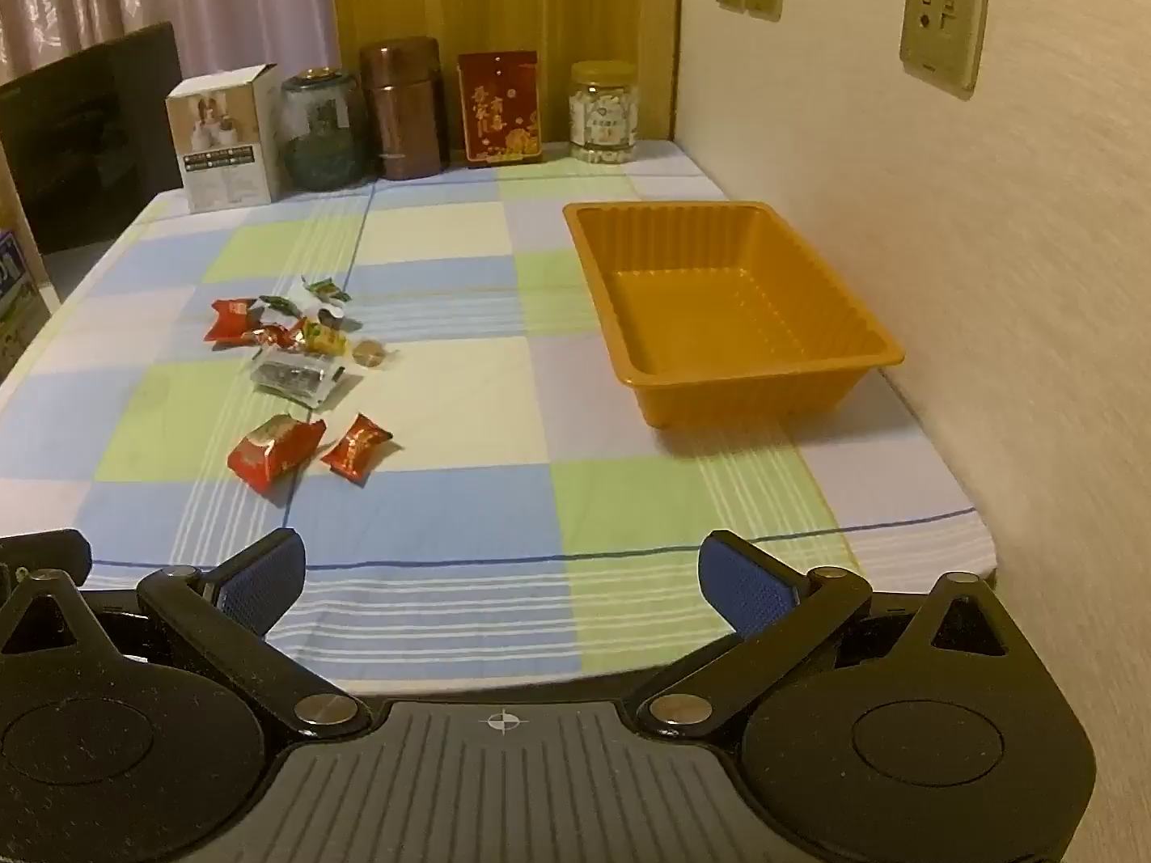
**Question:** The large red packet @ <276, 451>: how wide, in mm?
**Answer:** About 38 millimetres.

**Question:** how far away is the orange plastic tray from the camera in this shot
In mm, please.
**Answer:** About 372 millimetres.

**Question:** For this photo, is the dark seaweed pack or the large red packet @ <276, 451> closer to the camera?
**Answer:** The large red packet.

